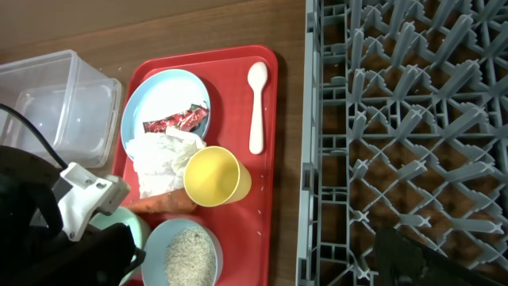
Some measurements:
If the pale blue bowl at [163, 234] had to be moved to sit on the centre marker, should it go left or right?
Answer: Right
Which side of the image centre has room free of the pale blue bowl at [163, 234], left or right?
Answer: Right
